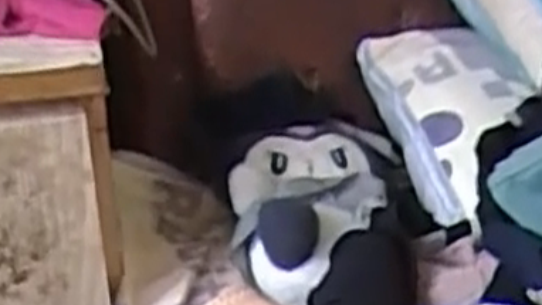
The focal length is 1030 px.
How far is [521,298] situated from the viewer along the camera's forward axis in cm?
66.1

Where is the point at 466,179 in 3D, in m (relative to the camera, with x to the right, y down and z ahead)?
(0.154, 0.022, 0.808)

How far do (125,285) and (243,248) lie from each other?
3.54 inches

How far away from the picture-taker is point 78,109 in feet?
2.240

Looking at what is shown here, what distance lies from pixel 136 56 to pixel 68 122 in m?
0.171

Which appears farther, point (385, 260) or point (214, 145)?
point (214, 145)

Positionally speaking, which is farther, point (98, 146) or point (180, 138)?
point (180, 138)

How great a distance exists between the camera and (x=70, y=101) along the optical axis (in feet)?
2.272

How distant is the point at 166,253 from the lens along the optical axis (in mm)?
832

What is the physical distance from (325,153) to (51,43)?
24.9cm

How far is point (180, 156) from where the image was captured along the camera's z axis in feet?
3.042

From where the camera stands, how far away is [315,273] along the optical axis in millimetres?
748

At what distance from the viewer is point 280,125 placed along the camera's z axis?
0.882 metres

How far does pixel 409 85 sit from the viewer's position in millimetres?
930

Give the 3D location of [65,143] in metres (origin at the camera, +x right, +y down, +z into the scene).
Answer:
(-0.131, -0.006, 0.689)

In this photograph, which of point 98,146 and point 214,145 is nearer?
point 98,146

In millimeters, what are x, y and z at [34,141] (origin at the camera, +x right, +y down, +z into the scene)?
(-150, -8, 686)

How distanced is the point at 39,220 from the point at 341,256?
208 millimetres

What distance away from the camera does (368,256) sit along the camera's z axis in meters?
0.737

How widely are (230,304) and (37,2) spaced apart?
0.244 meters

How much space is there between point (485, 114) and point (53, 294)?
369 millimetres
